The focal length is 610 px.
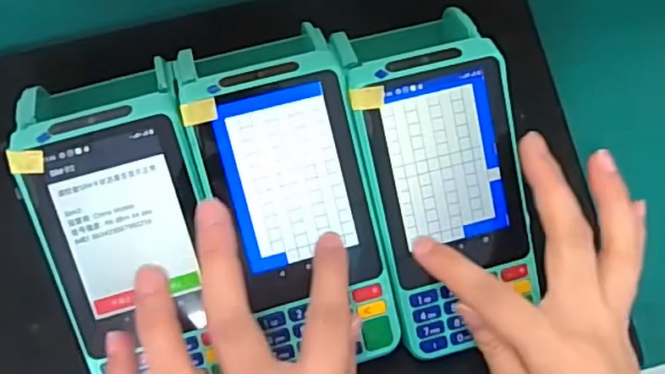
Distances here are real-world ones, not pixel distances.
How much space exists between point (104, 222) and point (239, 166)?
66 millimetres

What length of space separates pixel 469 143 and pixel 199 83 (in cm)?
13.0

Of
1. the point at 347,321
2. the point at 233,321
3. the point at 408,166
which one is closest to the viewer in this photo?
the point at 233,321

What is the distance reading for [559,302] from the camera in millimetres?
269

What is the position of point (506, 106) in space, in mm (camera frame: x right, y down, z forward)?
(83, -39, 293)

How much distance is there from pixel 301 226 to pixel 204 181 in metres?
0.049

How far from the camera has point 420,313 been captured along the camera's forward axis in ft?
0.989

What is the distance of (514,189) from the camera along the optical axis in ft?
0.983

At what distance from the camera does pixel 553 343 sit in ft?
0.839

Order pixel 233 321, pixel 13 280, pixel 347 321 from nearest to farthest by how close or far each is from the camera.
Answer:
pixel 233 321, pixel 347 321, pixel 13 280

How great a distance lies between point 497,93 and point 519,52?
0.067m

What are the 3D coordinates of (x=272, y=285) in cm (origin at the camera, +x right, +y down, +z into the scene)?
(-2.8, 4.6, 28.7)

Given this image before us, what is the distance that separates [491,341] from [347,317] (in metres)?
0.069

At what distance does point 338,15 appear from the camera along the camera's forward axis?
1.057 ft

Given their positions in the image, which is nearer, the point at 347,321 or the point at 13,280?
the point at 347,321

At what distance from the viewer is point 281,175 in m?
0.283

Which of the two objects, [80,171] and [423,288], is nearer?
[80,171]

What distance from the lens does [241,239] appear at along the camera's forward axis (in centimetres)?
28.3

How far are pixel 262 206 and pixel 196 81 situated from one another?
0.064 m

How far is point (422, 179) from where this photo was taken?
11.51 inches

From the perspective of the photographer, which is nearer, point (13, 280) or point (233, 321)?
point (233, 321)

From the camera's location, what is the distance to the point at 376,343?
297mm

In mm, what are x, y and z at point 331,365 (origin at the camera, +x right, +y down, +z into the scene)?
(-1, 72, 247)
